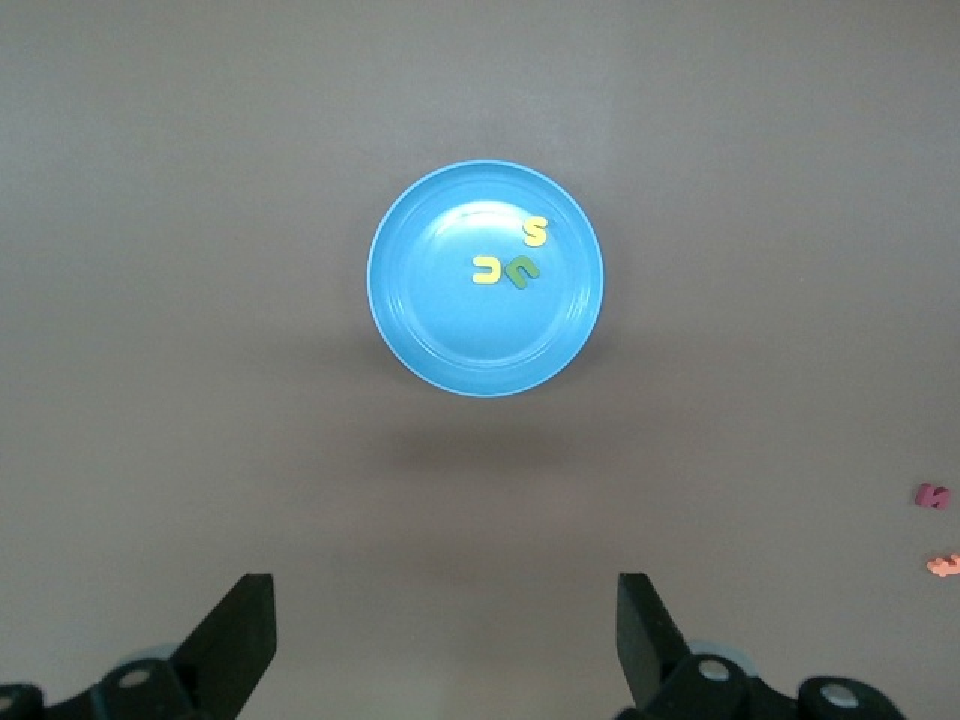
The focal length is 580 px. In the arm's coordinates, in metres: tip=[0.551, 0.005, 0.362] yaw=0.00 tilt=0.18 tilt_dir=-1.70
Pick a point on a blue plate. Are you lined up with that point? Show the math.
Blue plate: pixel (450, 330)
Going straight down, the gripper lands at: (481, 330)
Offset right in the image ≈ -0.027 m
Offset up in the image ≈ 0.001 m
Image right, in the arm's axes = (cos(yaw), sin(yaw)) = (cos(0.00), sin(0.00)) = (1.000, 0.000)
Image up, in the arm's axes = (-sin(yaw), cos(yaw)) = (0.000, 1.000)
Move = offset right × image right + offset up × image up = -0.027 × (1.000, 0.000) + 0.001 × (0.000, 1.000) = (-0.027, 0.001) m
Target = tip + move = (0.551, 0.005) + (-0.027, 0.001) = (0.524, 0.006) m
Distance to move = √((-0.027)² + 0.001²) = 0.027 m
Lined up (within 0.02 m)? 0.027 ≥ 0.02, so no
